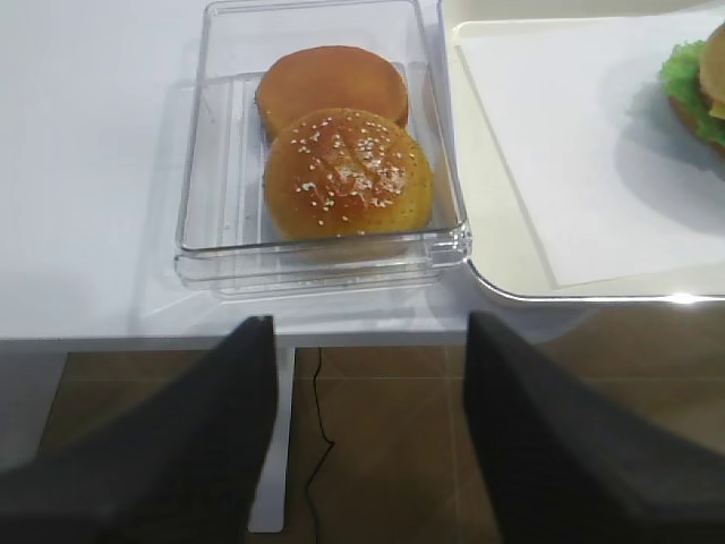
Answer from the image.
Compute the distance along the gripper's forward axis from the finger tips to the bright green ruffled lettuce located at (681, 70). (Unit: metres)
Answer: For the fingertips to be even with the bright green ruffled lettuce located at (681, 70), the arm must advance 0.248 metres.
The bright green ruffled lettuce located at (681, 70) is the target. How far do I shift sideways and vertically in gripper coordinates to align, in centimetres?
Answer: The in-plane displacement from the gripper axis to the bright green ruffled lettuce located at (681, 70) amounts to 19.2 centimetres right and 4.5 centimetres up.
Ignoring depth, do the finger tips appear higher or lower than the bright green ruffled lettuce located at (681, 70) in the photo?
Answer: The finger tips are lower in the photo.
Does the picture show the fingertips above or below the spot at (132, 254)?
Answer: The fingertips appear below the spot at (132, 254) in the picture.
